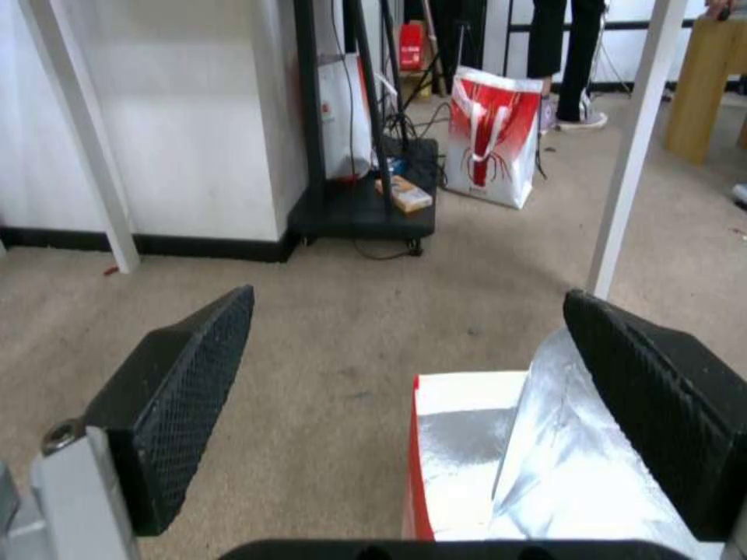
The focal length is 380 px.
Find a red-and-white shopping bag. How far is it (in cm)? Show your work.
Pixel: (494, 107)
Opposite edges: (449, 133), (536, 141)
Size in pixels = sqrt((536 - 449)**2 + (141 - 133)**2) = 87 px
True size ~ 27.7 cm
Distance from the camera = focal length * true size / size in pixels = 380 * 27.7 / 87 = 121.0 cm
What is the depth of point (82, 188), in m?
1.036
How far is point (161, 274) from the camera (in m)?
1.004
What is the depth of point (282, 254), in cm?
102.1
